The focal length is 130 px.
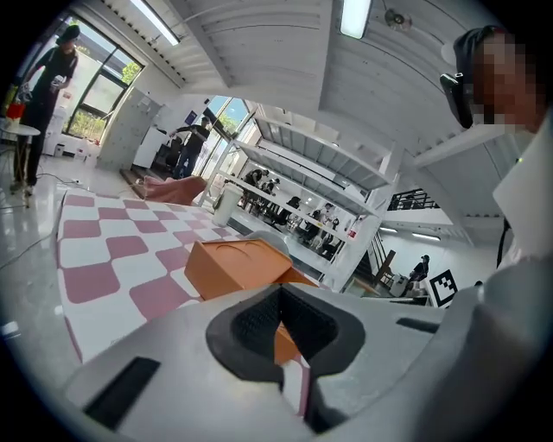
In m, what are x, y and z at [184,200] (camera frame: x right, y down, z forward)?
(-1.123, -0.230, 1.377)

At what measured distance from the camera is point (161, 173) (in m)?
2.797

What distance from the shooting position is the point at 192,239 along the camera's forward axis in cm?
34.4

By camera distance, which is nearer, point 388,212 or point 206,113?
point 206,113

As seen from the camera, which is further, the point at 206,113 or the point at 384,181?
the point at 206,113

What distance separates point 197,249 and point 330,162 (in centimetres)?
190.6

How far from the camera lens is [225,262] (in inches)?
8.75

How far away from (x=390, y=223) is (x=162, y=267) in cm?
677.8

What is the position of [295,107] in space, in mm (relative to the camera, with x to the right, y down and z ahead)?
(308, -1972, 1861)

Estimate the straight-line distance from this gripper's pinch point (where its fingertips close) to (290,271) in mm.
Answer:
293

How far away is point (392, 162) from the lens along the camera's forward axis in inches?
61.43

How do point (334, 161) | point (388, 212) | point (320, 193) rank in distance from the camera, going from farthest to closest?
point (388, 212), point (320, 193), point (334, 161)

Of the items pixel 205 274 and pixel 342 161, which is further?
pixel 342 161

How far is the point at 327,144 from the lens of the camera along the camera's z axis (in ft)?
4.233

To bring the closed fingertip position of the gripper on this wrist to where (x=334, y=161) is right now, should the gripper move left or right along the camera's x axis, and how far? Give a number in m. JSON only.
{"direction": "right", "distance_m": 0.749}

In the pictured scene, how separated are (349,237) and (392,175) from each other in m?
1.258

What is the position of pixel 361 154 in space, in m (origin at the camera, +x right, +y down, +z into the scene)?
(3.843, -3.008, 5.000)

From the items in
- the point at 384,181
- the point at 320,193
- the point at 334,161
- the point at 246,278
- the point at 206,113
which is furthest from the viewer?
the point at 206,113

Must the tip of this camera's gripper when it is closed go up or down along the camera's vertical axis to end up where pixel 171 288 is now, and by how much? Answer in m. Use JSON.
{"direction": "down", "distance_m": 0.064}

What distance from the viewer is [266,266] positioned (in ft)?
0.954

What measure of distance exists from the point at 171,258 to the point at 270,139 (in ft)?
7.083

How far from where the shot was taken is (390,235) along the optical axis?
16.930 ft

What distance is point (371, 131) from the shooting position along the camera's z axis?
1628 millimetres

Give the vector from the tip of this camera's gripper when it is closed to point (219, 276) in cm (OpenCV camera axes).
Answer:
(-9.9, 3.5, 7.3)

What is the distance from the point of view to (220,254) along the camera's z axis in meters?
0.238

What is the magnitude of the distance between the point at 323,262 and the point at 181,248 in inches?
68.52

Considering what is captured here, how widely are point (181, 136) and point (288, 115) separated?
5.046 m
